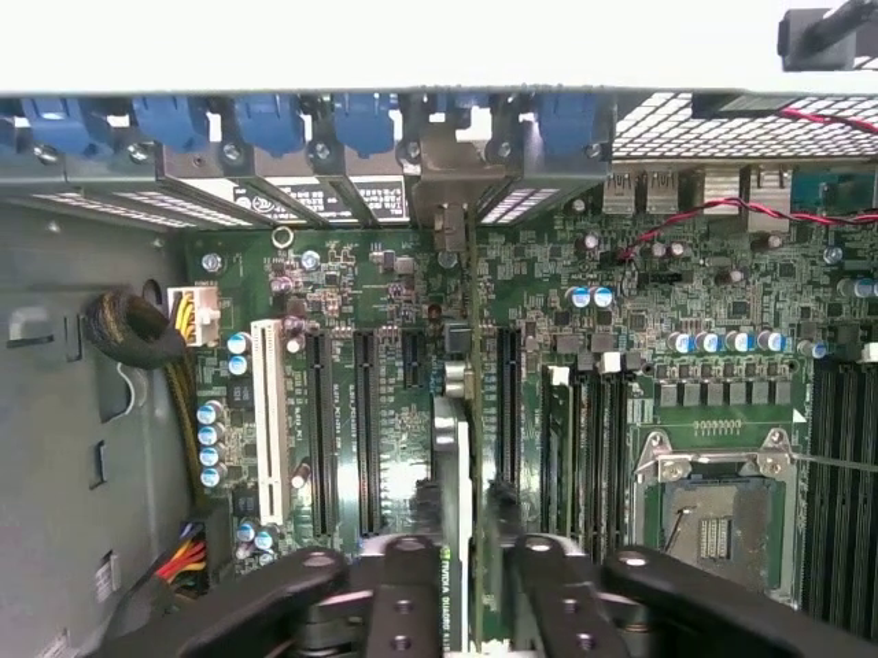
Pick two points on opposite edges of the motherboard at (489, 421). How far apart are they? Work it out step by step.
True size: about 27.1 cm
Edge pixels: (200, 455), (812, 384)
Apparent size = sqrt((812 - 200)^2 + (455 - 384)^2) = 616 px
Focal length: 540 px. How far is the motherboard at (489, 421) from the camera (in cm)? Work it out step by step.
Depth = focal length * true size / apparent size = 540 * 27.1 / 616 = 23.8 cm
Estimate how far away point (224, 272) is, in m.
0.228
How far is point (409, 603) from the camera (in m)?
0.085
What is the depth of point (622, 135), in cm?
16.2
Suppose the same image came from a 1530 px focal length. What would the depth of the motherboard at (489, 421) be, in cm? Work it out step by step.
Depth = focal length * true size / apparent size = 1530 * 27.1 / 616 = 67.3 cm
